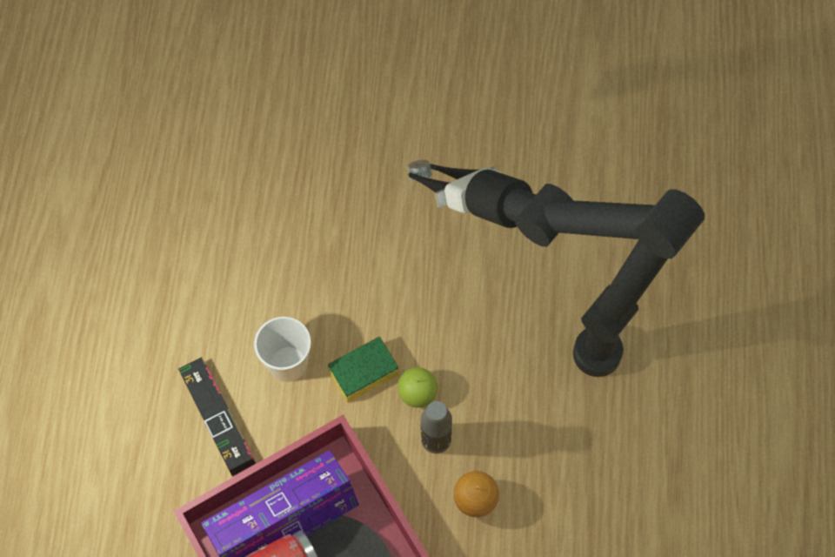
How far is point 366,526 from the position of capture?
2.22 metres

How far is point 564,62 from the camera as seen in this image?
101.52 inches

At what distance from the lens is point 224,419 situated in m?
2.28

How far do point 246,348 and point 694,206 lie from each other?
2.857ft

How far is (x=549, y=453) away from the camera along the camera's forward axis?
2.29m

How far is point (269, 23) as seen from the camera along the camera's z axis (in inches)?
102.97

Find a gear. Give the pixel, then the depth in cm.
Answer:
(420, 168), 224.2 cm

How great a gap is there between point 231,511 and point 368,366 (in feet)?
1.06

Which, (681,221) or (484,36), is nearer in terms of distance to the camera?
(681,221)

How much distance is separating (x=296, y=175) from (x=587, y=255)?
1.722 feet

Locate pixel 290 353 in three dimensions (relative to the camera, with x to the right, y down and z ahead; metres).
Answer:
(-0.211, 0.124, 2.360)

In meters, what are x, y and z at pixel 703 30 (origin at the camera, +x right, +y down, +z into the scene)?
(0.521, -0.451, 2.602)

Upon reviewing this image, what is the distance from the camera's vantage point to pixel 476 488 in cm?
220.5

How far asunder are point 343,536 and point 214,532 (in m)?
0.20

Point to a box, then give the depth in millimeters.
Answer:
[283, 508], 2164 millimeters

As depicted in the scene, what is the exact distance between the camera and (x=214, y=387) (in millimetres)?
2303

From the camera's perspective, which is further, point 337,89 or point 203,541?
point 337,89

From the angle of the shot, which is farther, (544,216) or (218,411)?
(218,411)

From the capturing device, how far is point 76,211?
2.47 metres
